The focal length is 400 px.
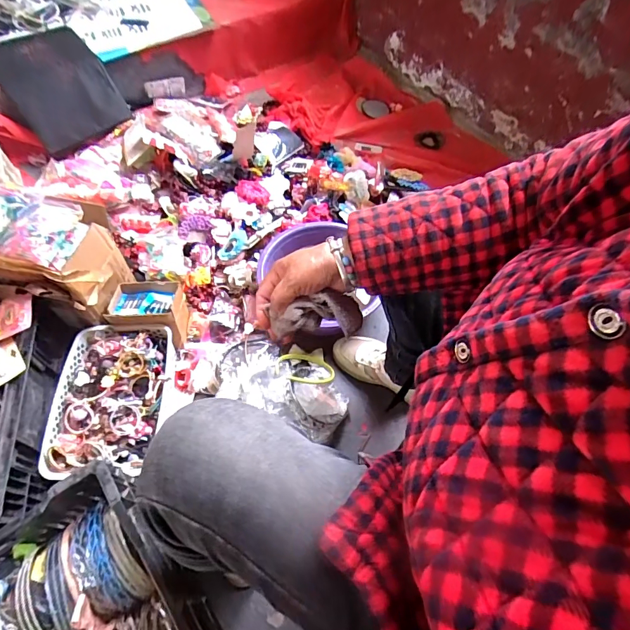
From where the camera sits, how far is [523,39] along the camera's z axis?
1066 millimetres

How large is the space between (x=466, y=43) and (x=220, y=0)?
84.9 cm

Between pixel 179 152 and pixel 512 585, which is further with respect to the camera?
pixel 179 152

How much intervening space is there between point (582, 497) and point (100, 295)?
32.42 inches

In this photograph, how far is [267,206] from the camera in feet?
3.579

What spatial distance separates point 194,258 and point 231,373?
1.085ft

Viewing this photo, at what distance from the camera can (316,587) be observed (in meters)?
0.305

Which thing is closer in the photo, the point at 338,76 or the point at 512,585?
the point at 512,585

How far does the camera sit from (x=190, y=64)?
56.73 inches

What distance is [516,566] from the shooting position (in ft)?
0.557

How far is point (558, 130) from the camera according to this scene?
1113 mm

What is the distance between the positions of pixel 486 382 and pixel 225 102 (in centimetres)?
147.8

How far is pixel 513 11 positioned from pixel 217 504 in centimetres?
134.5

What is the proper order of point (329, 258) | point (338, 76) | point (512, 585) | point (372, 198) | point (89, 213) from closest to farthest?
point (512, 585), point (329, 258), point (89, 213), point (372, 198), point (338, 76)

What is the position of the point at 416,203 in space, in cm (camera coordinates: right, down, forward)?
(10.5, -11.6, 41.9)

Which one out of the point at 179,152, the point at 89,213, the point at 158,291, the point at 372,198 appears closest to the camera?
the point at 89,213

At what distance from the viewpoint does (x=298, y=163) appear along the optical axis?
1.178 m

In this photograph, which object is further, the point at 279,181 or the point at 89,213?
the point at 279,181

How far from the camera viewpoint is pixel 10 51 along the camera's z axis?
44.70 inches

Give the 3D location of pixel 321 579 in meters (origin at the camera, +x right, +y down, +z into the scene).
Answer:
(0.005, 0.202, 0.307)

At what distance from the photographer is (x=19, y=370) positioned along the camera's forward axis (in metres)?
0.674

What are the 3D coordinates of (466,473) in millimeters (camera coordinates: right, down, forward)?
(80, 83, 211)

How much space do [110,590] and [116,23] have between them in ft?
5.776
